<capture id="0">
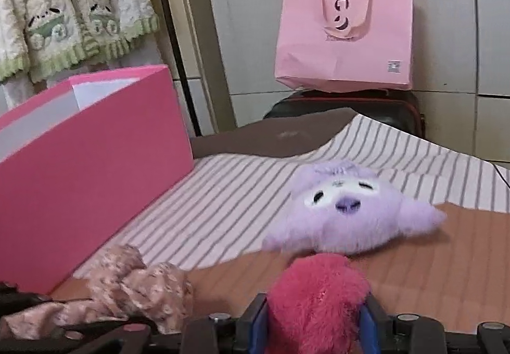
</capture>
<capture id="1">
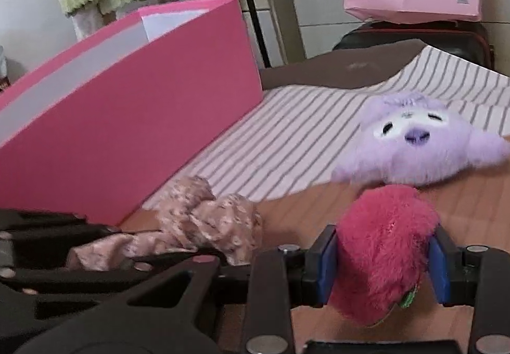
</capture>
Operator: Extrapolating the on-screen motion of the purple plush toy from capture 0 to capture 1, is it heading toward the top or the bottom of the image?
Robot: the top
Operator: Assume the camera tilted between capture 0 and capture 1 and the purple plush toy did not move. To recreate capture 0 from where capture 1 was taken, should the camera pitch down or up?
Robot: up
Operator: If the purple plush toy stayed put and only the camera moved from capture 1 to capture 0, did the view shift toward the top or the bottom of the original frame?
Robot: the top
